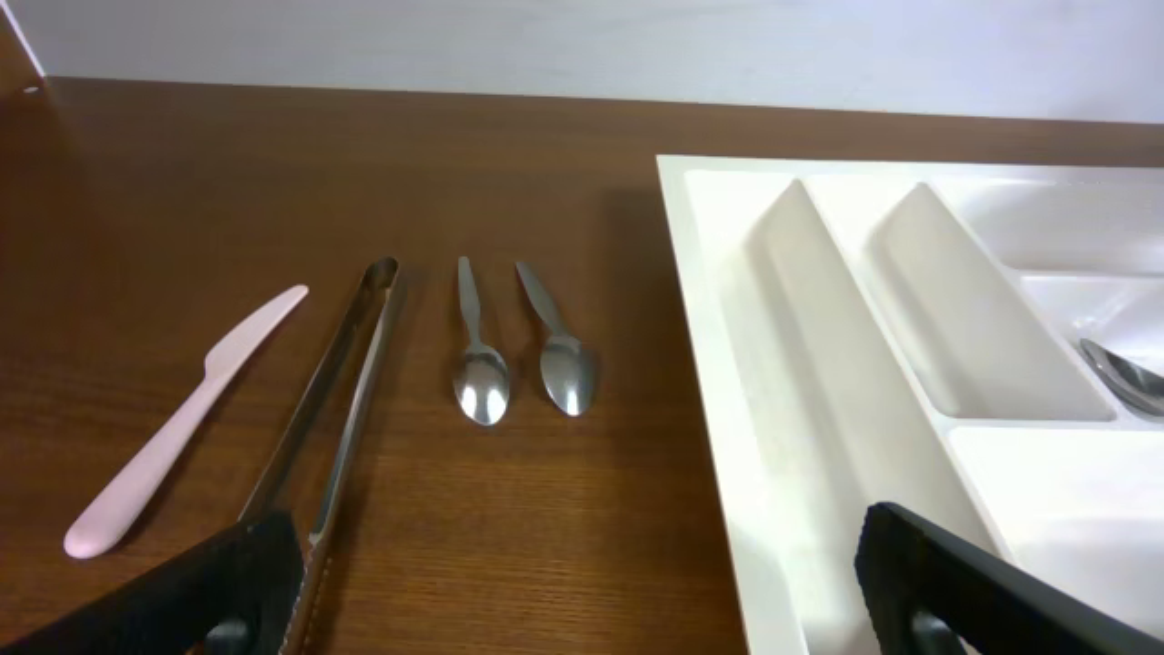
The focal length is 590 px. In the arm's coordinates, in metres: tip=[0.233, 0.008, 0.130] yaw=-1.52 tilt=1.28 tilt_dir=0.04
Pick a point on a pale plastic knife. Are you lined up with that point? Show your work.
Pale plastic knife: pixel (99, 528)
Spot straight below the gripper: below the picture
Offset right in the picture ≈ -0.191 m
Offset up in the picture ≈ 0.071 m
Picture right, in the arm's axes = (cos(yaw), sin(yaw)) = (cos(-1.52), sin(-1.52)) = (0.051, -0.999)
Picture up, in the arm's axes = (-sin(yaw), cos(yaw)) = (0.999, 0.051)
Move = offset right * picture right + offset up * picture up = -0.191 * (0.051, -0.999) + 0.071 * (0.999, 0.051) = (0.061, 0.194) m
New position = tip + move = (0.233, 0.008) + (0.061, 0.194) = (0.294, 0.202) m
Distance to move = sqrt(0.061^2 + 0.194^2) = 0.203 m
Lined up (within 0.02 m)? 0.203 >= 0.02, so no
